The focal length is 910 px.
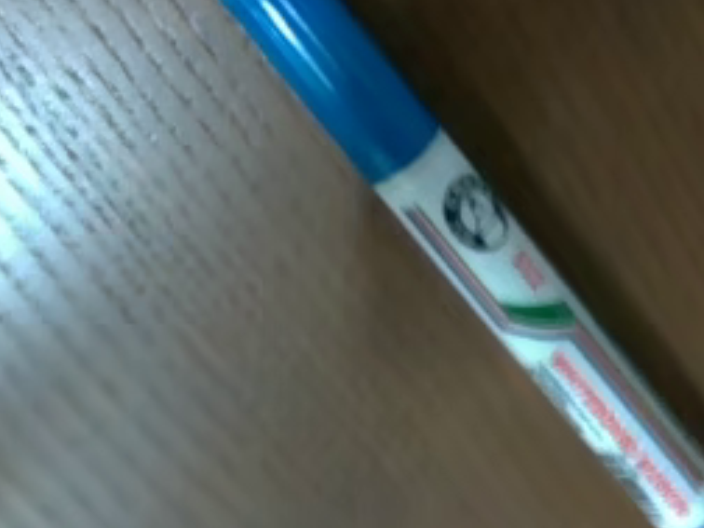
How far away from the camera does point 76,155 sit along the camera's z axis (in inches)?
6.22

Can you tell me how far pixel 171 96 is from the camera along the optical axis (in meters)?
0.155

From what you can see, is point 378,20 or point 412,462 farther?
point 412,462

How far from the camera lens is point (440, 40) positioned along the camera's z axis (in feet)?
0.496

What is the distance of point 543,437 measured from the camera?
0.585 feet

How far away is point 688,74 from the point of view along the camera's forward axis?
0.501ft

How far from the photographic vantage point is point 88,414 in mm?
176

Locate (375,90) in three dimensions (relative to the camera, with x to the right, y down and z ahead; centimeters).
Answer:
(0.4, -2.7, 14.1)

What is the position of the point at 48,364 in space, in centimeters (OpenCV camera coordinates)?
(-5.5, 1.9, 17.2)

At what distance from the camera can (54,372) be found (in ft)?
0.566

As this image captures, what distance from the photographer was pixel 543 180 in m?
0.159

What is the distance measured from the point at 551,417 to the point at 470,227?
51 millimetres

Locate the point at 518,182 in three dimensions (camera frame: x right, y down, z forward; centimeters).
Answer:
(3.0, -1.4, 16.0)

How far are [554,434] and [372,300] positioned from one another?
47mm

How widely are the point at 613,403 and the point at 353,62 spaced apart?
0.247 ft

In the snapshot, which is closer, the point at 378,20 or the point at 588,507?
the point at 378,20

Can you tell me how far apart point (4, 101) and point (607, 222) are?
0.105 meters

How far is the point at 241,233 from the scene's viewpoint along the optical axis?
0.535ft

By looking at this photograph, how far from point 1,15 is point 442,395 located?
100 mm

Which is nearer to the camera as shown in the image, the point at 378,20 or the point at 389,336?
the point at 378,20

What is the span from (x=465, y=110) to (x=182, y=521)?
0.324 feet
